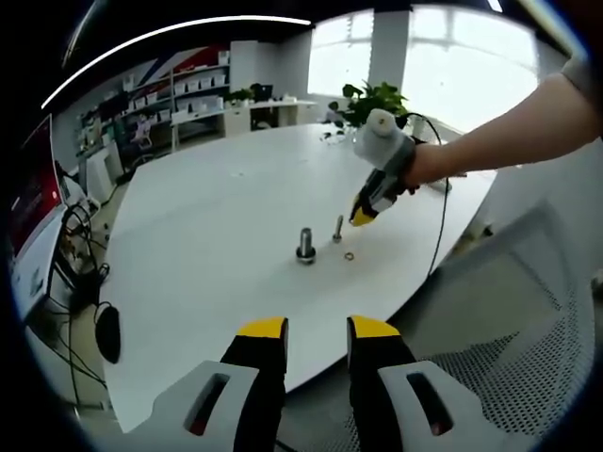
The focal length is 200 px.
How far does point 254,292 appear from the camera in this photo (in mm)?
303

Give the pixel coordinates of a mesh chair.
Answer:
[528, 330]

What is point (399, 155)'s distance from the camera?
23.5 centimetres

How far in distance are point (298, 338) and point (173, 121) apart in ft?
9.910

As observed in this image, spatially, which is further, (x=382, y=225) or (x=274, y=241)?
(x=382, y=225)

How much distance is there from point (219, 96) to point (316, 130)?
4.556m

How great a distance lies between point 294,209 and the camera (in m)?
0.479

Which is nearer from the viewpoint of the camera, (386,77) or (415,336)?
(415,336)

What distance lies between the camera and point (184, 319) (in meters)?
0.247

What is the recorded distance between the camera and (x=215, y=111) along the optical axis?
2.329m

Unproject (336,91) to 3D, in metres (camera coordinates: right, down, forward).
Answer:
(0.440, -2.667, 3.174)

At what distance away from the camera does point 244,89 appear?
256.4cm

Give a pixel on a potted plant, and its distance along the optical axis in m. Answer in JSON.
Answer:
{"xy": [377, 102], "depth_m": 0.782}

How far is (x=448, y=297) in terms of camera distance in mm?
297

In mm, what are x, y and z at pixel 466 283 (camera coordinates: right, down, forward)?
(317, 112, 315)

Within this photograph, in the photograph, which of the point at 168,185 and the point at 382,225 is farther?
the point at 168,185

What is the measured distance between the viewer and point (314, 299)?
0.986 ft

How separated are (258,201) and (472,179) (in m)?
1.067

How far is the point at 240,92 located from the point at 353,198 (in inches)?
129.18
